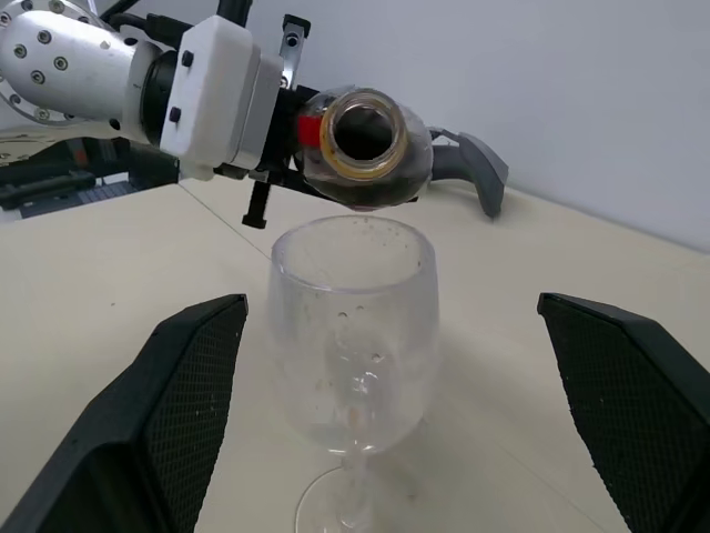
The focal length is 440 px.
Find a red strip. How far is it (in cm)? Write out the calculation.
Location: (308, 124)
Edge pixels: (308, 145), (309, 117)
Size in the image = sqrt((309 - 308)**2 + (145 - 117)**2) = 28 px
True size ~ 1.1 cm
Distance = focal length * true size / size in the image = 440 * 1.1 / 28 = 17.3 cm
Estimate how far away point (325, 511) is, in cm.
24.6
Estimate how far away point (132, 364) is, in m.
0.068
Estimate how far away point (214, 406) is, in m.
0.080
